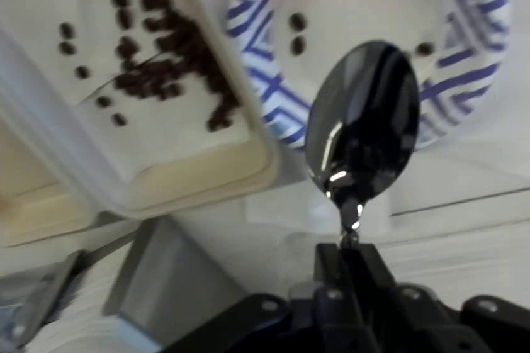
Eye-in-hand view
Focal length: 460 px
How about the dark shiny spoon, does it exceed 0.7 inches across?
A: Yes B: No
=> A
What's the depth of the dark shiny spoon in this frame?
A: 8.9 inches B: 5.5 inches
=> B
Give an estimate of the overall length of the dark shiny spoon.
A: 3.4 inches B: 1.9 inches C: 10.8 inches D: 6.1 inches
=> B
